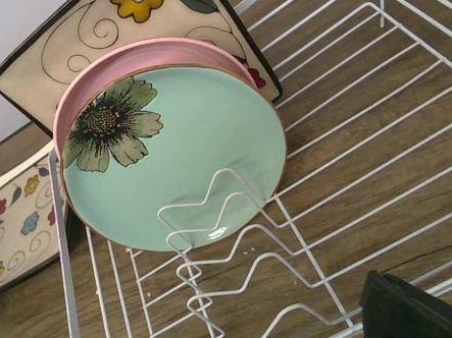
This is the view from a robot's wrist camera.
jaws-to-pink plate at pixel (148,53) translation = 2 cm left, 1 cm up, 25 cm forward
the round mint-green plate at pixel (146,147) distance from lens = 35 cm
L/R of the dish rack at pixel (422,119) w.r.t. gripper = right
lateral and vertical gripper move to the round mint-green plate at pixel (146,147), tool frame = 3 cm left, 7 cm down
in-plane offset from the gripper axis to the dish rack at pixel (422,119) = 22 cm right, 5 cm down
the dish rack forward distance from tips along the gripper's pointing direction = 27 cm
